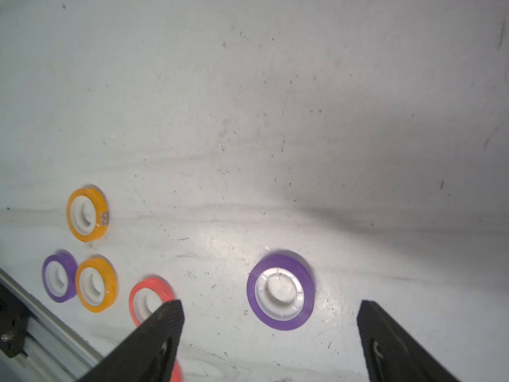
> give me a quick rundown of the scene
A pale, scuffed work surface has several small rolls that look like tape, in purple, orange and red. Most are grouped toward the lower left, and one purple roll sits on its own near the gripper. Two dark fingers reach in from the bottom edge, and part of a metal frame shows in the lower left corner.
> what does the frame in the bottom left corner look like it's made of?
It looks like metal, probably aluminium.
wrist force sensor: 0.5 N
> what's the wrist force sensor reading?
0.5 N
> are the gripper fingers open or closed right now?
The gripper fingers are open, with a wide gap between them.
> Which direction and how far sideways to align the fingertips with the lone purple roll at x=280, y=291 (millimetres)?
Something like 7 millimetres right.
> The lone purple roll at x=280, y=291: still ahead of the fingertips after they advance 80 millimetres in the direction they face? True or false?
false
